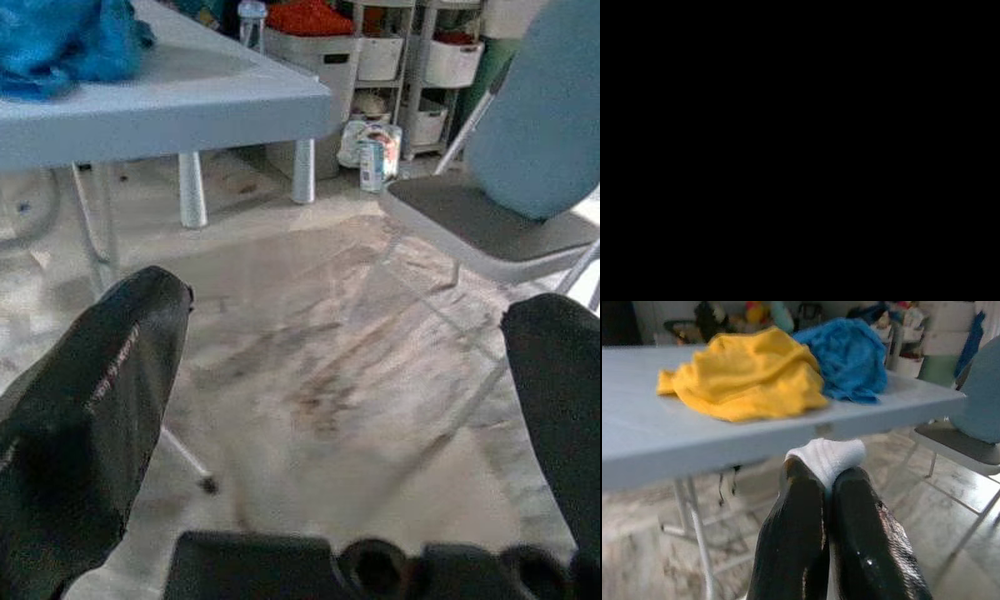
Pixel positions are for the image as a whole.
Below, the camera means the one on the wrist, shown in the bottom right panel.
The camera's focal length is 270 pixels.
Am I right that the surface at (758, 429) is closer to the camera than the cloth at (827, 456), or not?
nope
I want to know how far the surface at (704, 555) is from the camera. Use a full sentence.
From where the picture was taken, the surface at (704, 555) is about 0.801m away.
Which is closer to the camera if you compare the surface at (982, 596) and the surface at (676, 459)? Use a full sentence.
When the surface at (982, 596) and the surface at (676, 459) are compared by distance to the camera, the closer is the surface at (676, 459).
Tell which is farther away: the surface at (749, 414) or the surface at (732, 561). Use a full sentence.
Looking at the surface at (749, 414) and the surface at (732, 561), the one further back is the surface at (732, 561).
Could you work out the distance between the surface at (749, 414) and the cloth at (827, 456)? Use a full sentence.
A string stretched from the surface at (749, 414) to the cloth at (827, 456) would measure 0.283m.
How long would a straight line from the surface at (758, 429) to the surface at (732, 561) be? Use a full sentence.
The straight-line distance between the surface at (758, 429) and the surface at (732, 561) is 0.671m.
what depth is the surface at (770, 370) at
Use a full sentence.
The image puts the surface at (770, 370) at a depth of 0.402m.
